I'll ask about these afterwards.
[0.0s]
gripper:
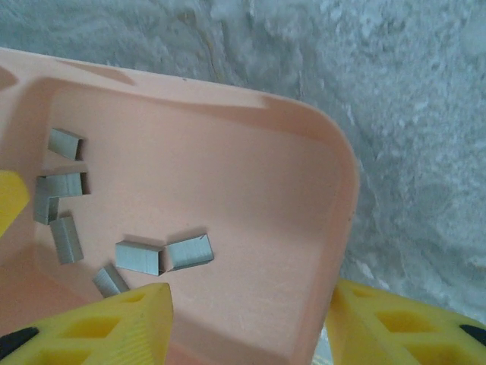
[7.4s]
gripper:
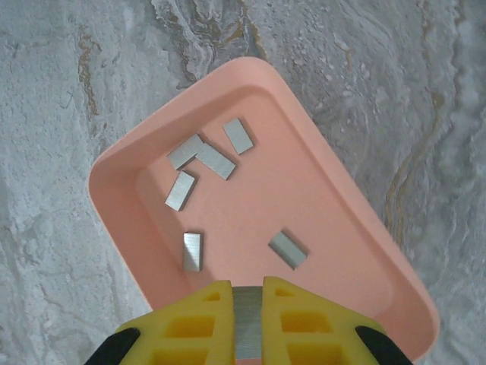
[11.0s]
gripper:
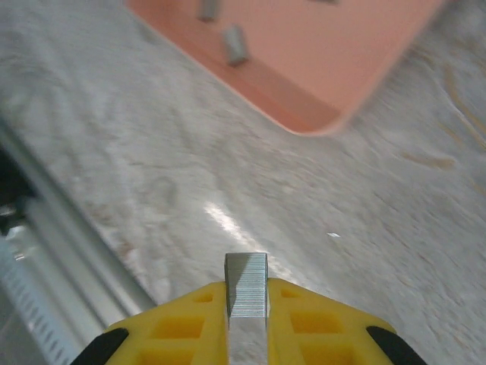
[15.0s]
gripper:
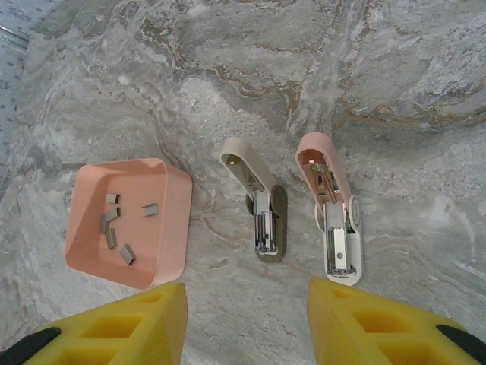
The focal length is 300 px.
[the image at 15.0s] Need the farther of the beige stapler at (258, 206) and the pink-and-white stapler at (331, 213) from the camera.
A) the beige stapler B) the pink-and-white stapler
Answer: A
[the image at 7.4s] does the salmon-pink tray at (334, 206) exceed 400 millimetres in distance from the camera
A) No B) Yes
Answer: A
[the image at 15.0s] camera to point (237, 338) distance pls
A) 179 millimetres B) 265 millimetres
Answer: B
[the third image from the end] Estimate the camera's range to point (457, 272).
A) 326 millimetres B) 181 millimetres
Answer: B
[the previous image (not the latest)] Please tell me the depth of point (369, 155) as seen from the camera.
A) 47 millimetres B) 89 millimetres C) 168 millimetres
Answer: C
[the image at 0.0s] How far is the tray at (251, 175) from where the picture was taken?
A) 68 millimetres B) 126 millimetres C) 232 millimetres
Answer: B
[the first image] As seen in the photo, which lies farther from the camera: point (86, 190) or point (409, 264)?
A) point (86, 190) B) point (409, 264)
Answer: A
